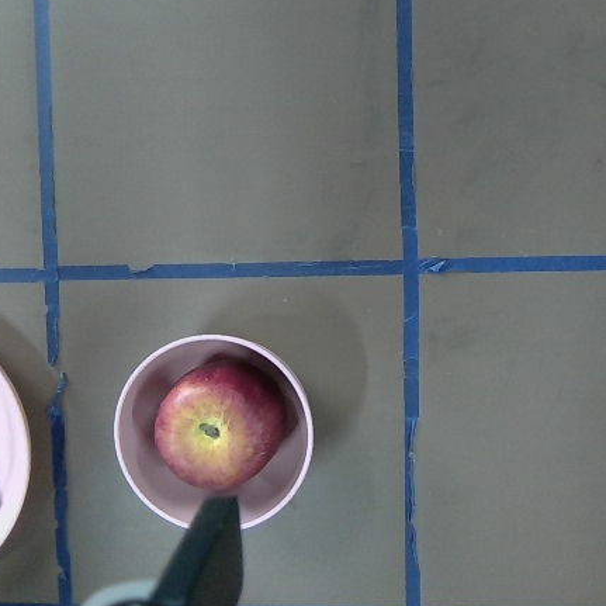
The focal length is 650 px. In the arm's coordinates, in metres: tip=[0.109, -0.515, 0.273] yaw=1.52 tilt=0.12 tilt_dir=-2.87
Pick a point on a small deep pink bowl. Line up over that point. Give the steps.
Small deep pink bowl: at (266, 492)
Where the gripper would land: (424, 364)
Offset right in the picture ≈ -0.100 m
Offset up in the picture ≈ -0.073 m
Picture right, in the arm's axes = (cos(yaw), sin(yaw)) = (cos(1.52), sin(1.52)) = (0.051, 0.999)
Picture up, in the arm's axes = (-sin(yaw), cos(yaw)) = (-0.999, 0.051)
Move = offset right × picture right + offset up × picture up = -0.100 × (0.051, 0.999) + (-0.073) × (-0.999, 0.051) = (0.068, -0.104) m
Goal = tip + move = (0.109, -0.515) + (0.068, -0.104) = (0.177, -0.619) m
Length of the move = √(0.068² + (-0.104)²) = 0.124 m
Already lined up (within 0.02 m)? 0.124 ≥ 0.02, so no
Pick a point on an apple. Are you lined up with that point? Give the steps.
Apple: at (220, 419)
Where the gripper would land: (424, 364)
Offset right in the picture ≈ -0.118 m
Offset up in the picture ≈ -0.021 m
Picture right, in the arm's axes = (cos(yaw), sin(yaw)) = (cos(1.52), sin(1.52)) = (0.051, 0.999)
Picture up, in the arm's axes = (-sin(yaw), cos(yaw)) = (-0.999, 0.051)
Move = offset right × picture right + offset up × picture up = -0.118 × (0.051, 0.999) + (-0.021) × (-0.999, 0.051) = (0.015, -0.119) m
Goal = tip + move = (0.109, -0.515) + (0.015, -0.119) = (0.124, -0.634) m
Length of the move = √(0.015² + (-0.119)²) = 0.120 m
Lined up (within 0.02 m)? 0.120 ≥ 0.02, so no
